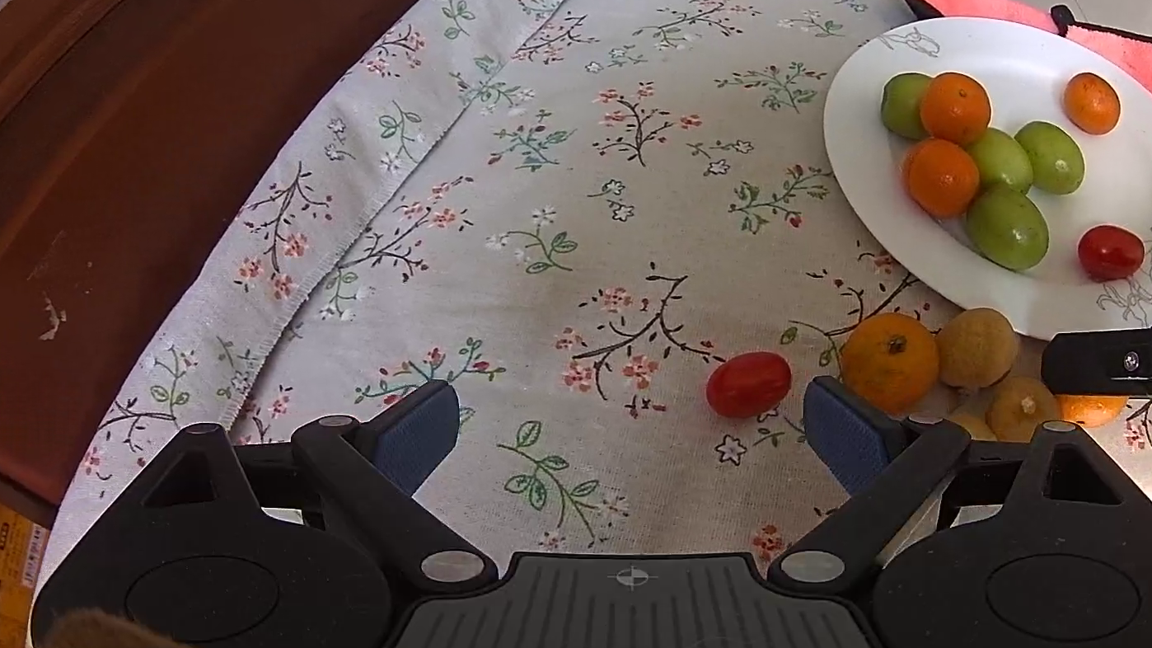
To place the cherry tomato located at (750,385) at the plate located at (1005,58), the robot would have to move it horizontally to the right in the image.
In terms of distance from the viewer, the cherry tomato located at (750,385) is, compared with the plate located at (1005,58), closer.
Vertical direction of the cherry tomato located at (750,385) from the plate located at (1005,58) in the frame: down
